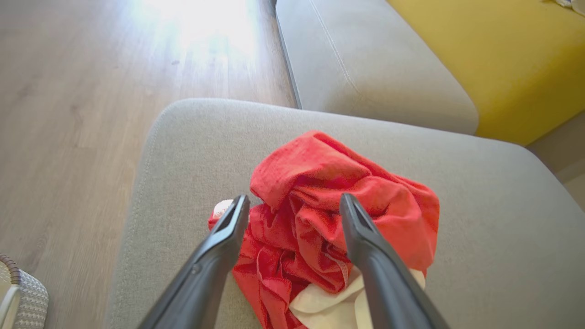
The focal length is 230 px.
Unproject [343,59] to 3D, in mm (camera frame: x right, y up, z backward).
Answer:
(159, 320, -697)

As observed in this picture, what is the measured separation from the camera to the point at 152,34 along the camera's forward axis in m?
1.032

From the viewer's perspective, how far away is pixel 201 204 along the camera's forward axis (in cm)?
28.9

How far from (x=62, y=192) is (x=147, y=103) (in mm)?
389

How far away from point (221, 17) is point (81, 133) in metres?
1.034

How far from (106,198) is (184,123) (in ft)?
1.352

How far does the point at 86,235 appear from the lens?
527 millimetres

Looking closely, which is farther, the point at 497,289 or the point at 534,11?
the point at 534,11

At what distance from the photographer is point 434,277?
31.8 centimetres

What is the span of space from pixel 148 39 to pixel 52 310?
1052 millimetres

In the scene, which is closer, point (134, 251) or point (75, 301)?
point (134, 251)

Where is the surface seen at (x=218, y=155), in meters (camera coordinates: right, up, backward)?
(-0.112, 0.012, -0.343)

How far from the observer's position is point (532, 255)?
410 mm

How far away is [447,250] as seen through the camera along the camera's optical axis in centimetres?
35.7

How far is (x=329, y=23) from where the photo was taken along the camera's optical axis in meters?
0.857

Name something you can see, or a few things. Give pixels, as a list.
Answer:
- clothing (320, 219)

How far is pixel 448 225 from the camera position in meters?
0.385
